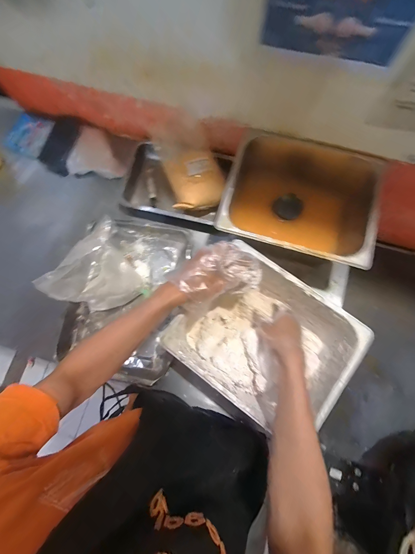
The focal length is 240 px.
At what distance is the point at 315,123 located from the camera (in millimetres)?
515

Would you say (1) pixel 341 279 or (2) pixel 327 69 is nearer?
(2) pixel 327 69

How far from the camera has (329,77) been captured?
42.0cm

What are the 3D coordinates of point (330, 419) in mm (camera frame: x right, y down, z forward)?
(389, 449, 750)

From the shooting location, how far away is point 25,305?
3.389 feet

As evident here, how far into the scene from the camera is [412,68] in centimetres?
37.2

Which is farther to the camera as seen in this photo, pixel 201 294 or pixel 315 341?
pixel 315 341

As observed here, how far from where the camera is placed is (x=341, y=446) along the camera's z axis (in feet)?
2.340

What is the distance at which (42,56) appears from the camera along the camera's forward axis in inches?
25.04

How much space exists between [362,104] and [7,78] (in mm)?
900

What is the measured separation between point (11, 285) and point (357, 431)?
4.307ft

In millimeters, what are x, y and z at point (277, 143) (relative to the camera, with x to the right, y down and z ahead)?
(170, -322, 574)

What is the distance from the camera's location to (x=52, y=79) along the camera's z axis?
693 millimetres

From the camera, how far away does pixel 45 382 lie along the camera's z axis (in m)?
0.343

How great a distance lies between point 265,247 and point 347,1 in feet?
1.425

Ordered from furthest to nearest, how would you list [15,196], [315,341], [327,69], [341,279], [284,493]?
[15,196], [341,279], [315,341], [327,69], [284,493]

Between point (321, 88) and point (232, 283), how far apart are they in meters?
0.403

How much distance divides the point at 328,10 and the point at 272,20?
7.6cm

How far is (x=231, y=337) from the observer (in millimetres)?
521

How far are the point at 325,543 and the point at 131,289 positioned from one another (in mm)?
501

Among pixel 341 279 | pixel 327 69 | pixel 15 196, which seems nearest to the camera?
pixel 327 69

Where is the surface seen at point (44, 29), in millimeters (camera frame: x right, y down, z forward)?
(-385, -585, 562)
